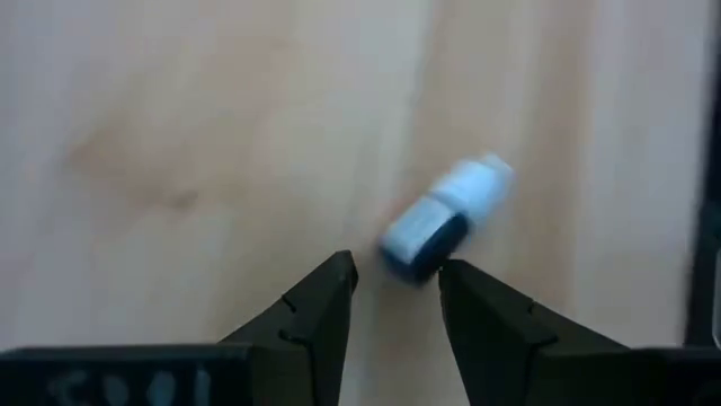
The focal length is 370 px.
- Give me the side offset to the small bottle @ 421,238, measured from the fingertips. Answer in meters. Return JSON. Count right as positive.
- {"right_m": 0.006}
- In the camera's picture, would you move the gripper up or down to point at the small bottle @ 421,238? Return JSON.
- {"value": "up"}
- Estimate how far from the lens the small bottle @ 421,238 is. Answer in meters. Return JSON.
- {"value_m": 0.103}
